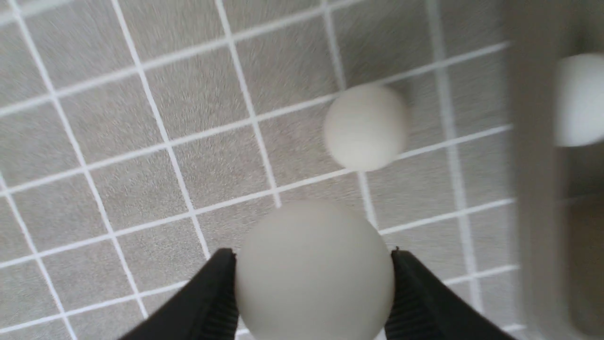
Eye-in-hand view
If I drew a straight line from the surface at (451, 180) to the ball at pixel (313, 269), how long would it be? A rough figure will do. The surface at (451, 180) and the ball at pixel (313, 269) sit about 0.15 metres from each other.
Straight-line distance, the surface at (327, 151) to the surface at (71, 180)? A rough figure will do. The 3D distance between the surface at (327, 151) and the surface at (71, 180) comes to 0.14 metres.
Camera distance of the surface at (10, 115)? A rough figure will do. The range from the camera to the surface at (10, 115) is 0.23 metres.
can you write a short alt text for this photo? a gripper's dark fingers around a round white object above a grey tiled surface, with more pale round objects nearby.
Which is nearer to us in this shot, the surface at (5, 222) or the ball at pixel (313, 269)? Looking at the surface at (5, 222) and the ball at pixel (313, 269), the camera sits closer to the ball at pixel (313, 269).
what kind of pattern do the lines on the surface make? the light lines form a grid of squares across the grey surface.
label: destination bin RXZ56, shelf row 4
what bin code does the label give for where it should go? the label says bin RXZ56.
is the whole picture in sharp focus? no, parts of it are blurry, especially toward the right side.
